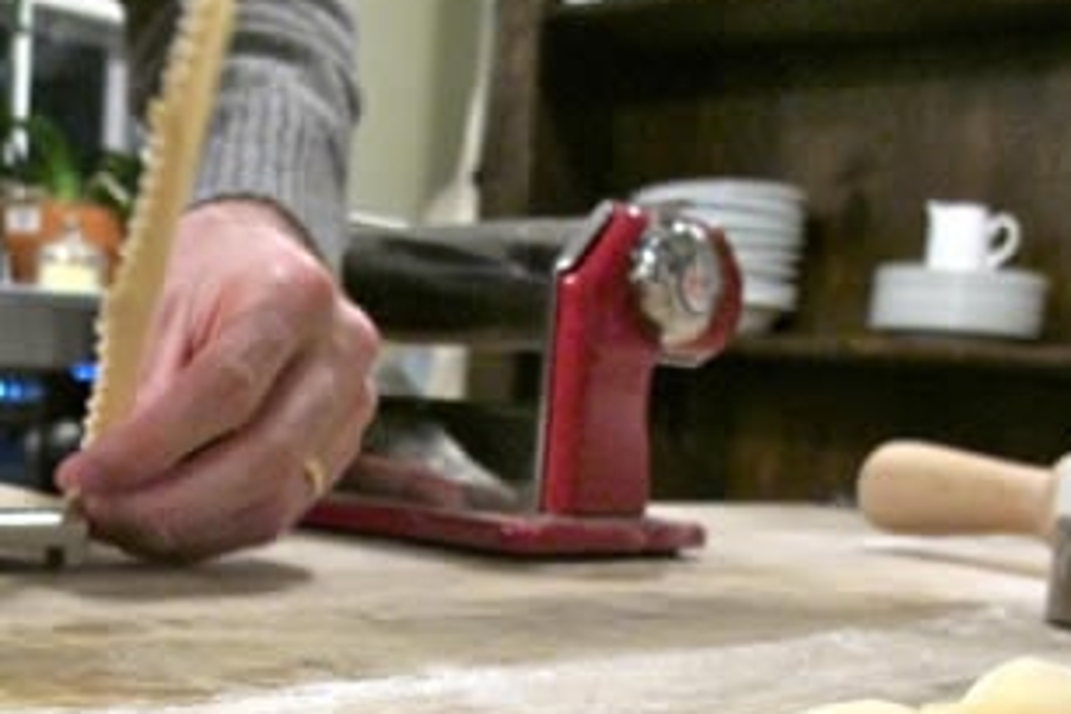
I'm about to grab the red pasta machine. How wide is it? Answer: Approx. 6.7 inches
